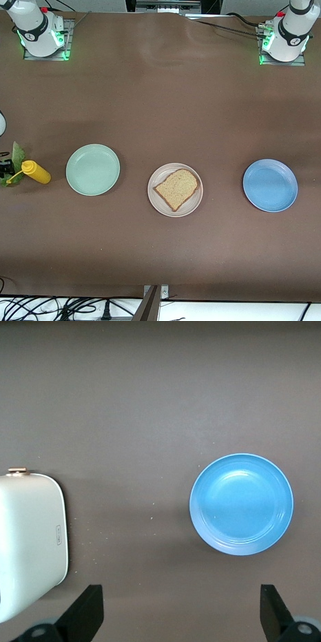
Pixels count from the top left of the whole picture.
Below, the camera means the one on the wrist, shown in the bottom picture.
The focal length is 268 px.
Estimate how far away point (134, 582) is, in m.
0.56
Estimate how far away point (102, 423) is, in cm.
52.5
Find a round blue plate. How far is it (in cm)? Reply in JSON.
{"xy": [241, 503], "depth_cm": 52.8}
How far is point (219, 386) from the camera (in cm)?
51.4
